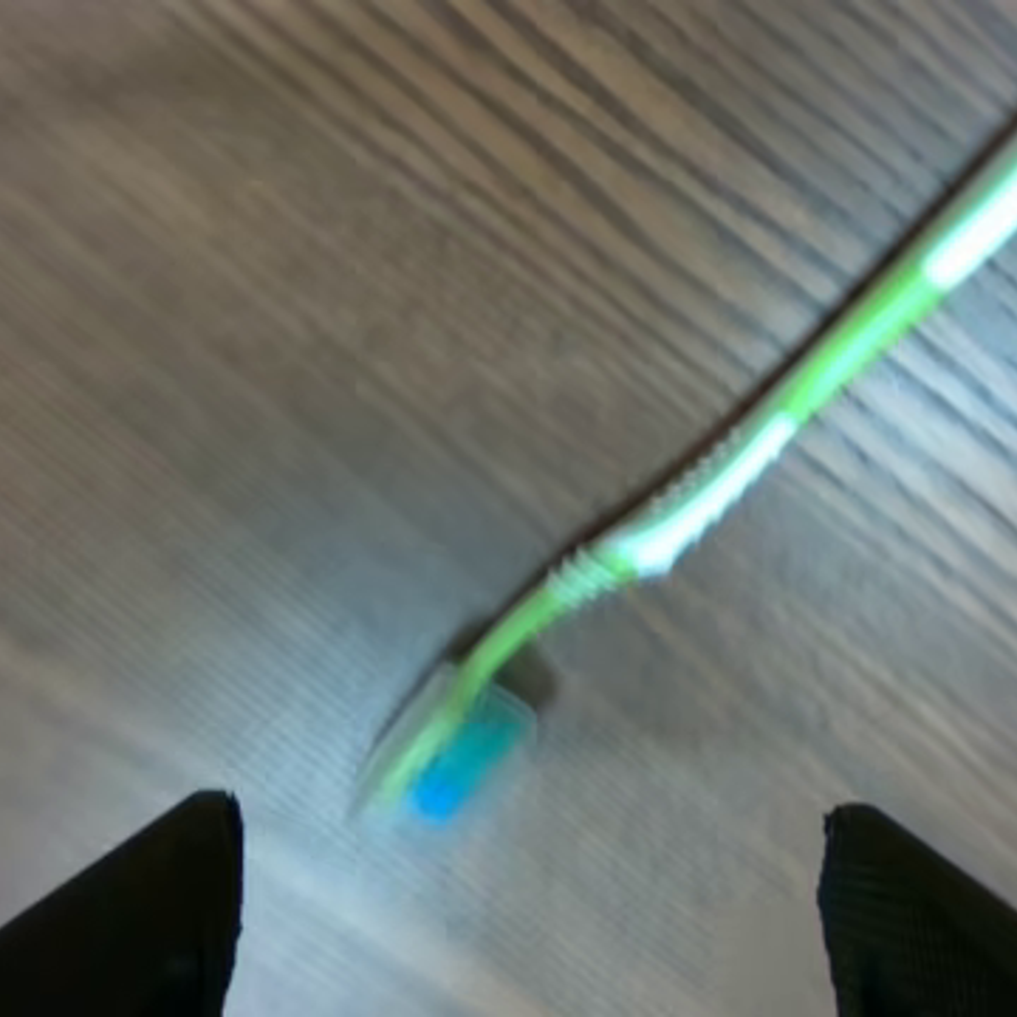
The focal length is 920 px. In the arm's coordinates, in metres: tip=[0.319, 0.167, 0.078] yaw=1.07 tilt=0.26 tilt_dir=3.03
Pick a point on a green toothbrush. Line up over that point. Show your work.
Green toothbrush: at (634, 552)
Going straight down, the gripper lands at: (578, 600)
Gap right in the image ≈ 0.010 m
Gap up in the image ≈ 0.011 m
Image right, in the arm's axes = (cos(yaw), sin(yaw)) = (cos(1.07), sin(1.07)) = (0.480, 0.877)
Image up, in the arm's axes = (-sin(yaw), cos(yaw)) = (-0.877, 0.480)
Move = gap right × image right + gap up × image up = 0.010 × (0.480, 0.877) + 0.011 × (-0.877, 0.480) = (-0.005, 0.014) m
Target = tip + move = (0.319, 0.167) + (-0.005, 0.014) = (0.314, 0.181) m
Distance to move = √((-0.005)² + 0.014²) = 0.015 m
Lined up already (within 0.02 m)? 0.015 < 0.02, so yes
